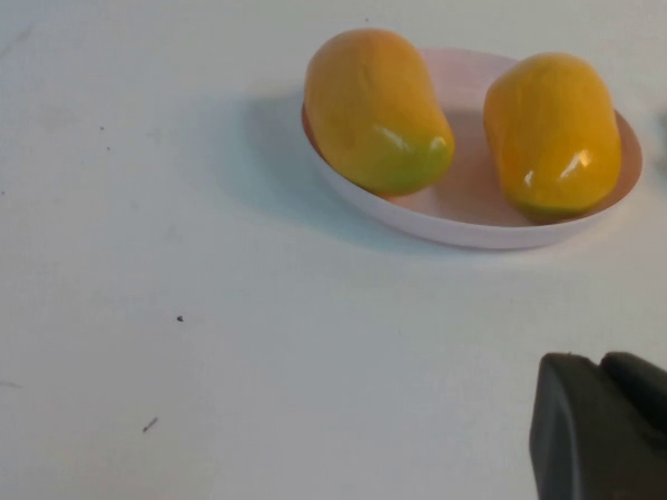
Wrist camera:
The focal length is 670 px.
> Distance from camera: which is greater, the pink plate seen at (473, 203) or the point at (144, 402)?
pink plate seen at (473, 203)
> For the point at (205, 46) and the point at (560, 390), how much farther from the camera is the first in centimeters? Leave out the unit.
37.4
> Out of the point at (342, 297) and the point at (8, 79), which one is the farther away?
point at (8, 79)
> If I'm looking through this camera, how far away is the point at (515, 206) in centimeters? Leave out the unit.
32.9
> Say the depth of the point at (81, 131). Answer in centimeters. Leave out the unit.
38.0
> Quick check: how far is the point at (342, 297) from the pink plate seen at (473, 203) in centimeters? Leave out the unit.
10.0
